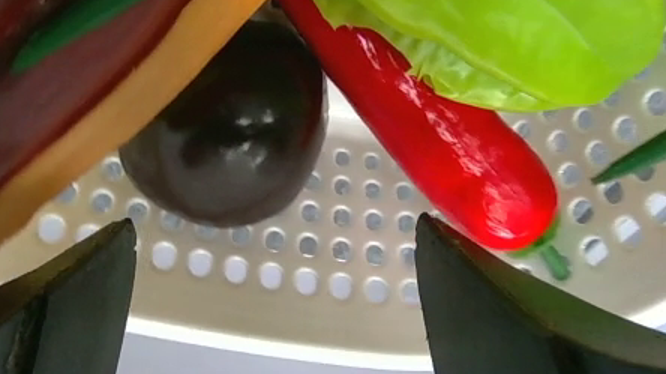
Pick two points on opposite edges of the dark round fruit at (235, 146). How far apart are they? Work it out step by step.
Physical span ≈ 6.1 cm
Opposite edges: (170, 211), (318, 64)
Apparent span = √((318 - 170)² + (211 - 64)²) = 209 px
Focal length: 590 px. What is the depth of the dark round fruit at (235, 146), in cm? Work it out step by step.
Depth = focal length × physical span / apparent span = 590 × 6.1 / 209 = 17.2 cm
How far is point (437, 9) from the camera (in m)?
0.119
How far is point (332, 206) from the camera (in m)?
0.207
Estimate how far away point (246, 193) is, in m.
0.169
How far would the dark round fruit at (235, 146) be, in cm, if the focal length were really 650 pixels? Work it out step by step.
Depth = focal length × physical span / apparent span = 650 × 6.1 / 209 = 19.0 cm
